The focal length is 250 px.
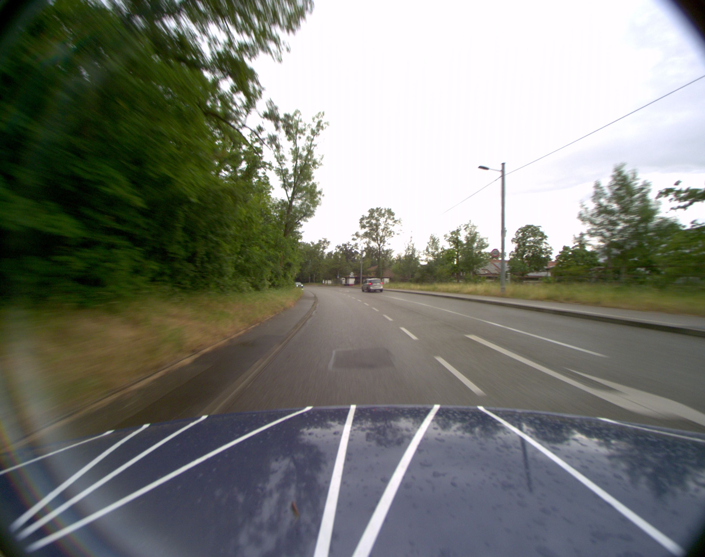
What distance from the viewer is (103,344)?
13.2 ft

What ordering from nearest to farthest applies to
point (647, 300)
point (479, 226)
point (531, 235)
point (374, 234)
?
point (647, 300) → point (479, 226) → point (374, 234) → point (531, 235)

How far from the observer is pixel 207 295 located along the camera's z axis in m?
8.92

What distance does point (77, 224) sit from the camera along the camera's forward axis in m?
4.57

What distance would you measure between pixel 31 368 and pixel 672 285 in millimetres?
21284

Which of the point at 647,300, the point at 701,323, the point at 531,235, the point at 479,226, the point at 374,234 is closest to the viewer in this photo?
the point at 701,323

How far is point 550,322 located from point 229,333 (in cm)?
993

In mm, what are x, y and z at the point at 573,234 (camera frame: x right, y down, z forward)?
(14786, -3174, 16659)

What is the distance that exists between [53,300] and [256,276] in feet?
32.6

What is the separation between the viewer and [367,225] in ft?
160

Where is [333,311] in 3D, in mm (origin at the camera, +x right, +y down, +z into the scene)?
(-1119, 1640, 13693)

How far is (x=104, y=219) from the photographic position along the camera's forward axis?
15.8 feet

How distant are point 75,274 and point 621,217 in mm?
24298

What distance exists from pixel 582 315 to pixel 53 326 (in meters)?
13.8

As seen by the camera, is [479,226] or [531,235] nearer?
[479,226]

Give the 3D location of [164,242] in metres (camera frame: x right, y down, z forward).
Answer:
(-4.69, -0.96, 6.12)

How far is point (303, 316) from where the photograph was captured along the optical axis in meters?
11.2

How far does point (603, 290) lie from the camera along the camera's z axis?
12.9 m

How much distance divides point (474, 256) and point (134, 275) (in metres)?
30.2

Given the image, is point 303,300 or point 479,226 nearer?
point 303,300

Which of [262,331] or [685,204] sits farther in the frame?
[685,204]

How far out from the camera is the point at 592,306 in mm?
10778

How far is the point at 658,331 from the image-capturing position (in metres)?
6.09
